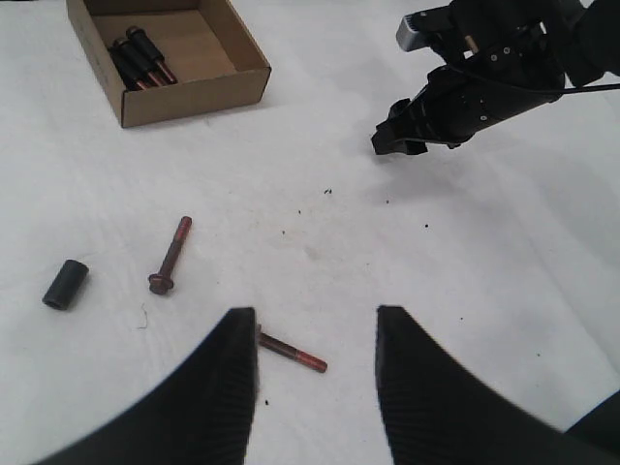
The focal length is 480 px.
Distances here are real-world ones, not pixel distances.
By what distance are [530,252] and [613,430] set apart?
19.3 centimetres

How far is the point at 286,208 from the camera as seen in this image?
470 millimetres

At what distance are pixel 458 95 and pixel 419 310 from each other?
8.00 inches

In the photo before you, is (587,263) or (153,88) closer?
(153,88)

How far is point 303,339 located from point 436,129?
22.4 centimetres

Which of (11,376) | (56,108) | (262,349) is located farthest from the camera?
(56,108)

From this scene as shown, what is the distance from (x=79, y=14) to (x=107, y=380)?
13.12 inches

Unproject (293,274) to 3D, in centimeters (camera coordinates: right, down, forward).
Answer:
(-1.6, 5.7, 43.5)

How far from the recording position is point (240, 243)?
0.433 meters

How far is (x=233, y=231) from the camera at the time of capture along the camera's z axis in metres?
0.437

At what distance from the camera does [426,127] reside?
446 mm

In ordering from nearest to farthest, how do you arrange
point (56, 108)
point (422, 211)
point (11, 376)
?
point (11, 376) → point (56, 108) → point (422, 211)

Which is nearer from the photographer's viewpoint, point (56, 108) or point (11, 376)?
point (11, 376)

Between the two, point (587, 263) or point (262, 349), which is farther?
point (587, 263)

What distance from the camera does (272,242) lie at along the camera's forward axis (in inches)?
17.53

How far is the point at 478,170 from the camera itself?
1.972 feet

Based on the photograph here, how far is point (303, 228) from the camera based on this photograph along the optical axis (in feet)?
1.529

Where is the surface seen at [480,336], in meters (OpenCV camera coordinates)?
(0.167, 0.123, 0.472)

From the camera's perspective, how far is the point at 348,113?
57.3cm

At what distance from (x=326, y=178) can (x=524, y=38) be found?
0.227 metres

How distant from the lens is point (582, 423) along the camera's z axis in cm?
46.1

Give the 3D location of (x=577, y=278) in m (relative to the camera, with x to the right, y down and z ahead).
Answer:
(0.311, 0.078, 0.562)

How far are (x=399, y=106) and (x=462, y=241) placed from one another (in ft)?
0.547
